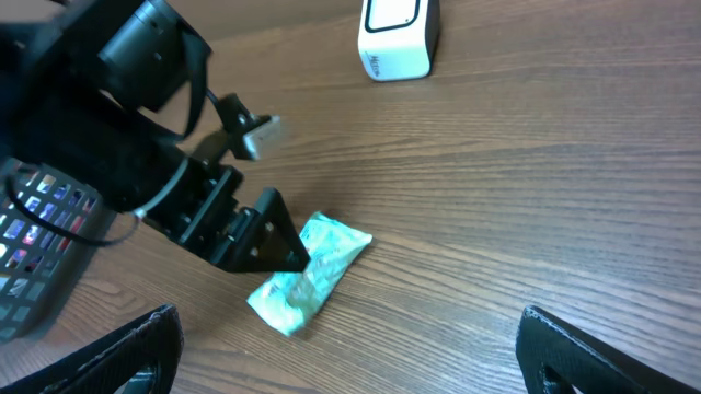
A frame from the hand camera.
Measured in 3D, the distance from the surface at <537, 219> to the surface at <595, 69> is 7 in.
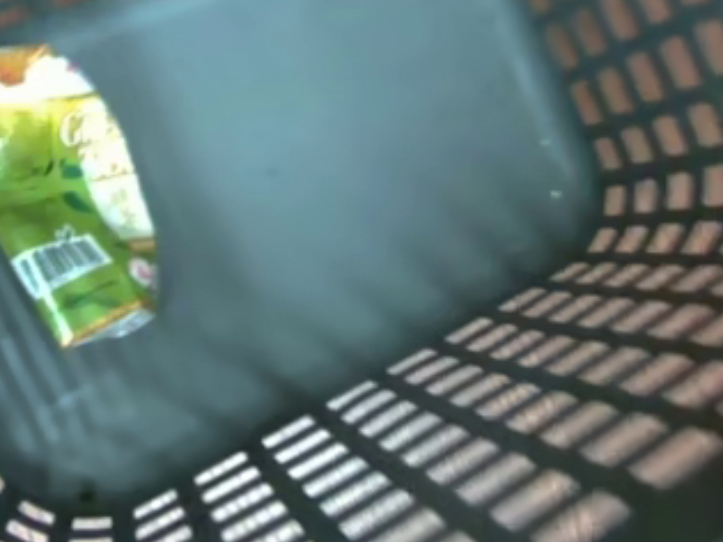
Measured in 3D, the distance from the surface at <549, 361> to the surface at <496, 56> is 8 in.
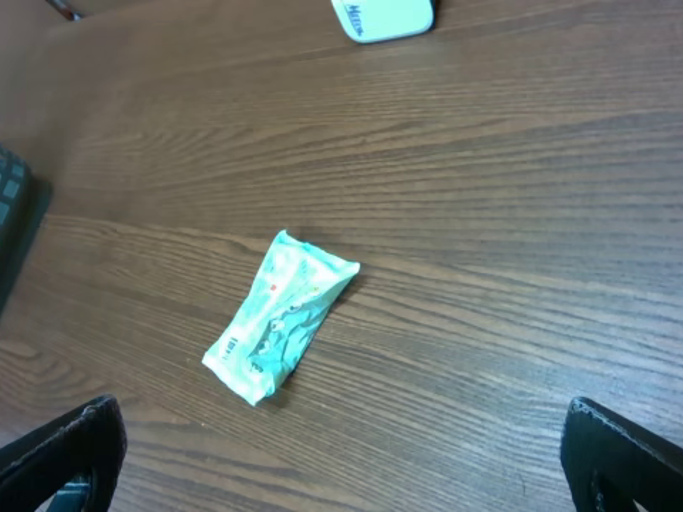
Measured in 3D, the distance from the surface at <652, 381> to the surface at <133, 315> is 17 in.
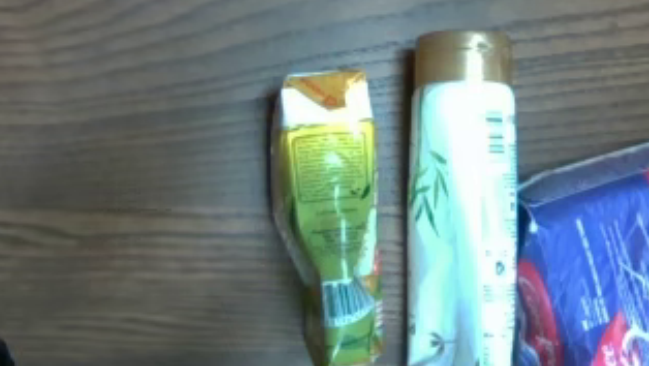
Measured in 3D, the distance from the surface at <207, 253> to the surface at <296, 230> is 3 in.
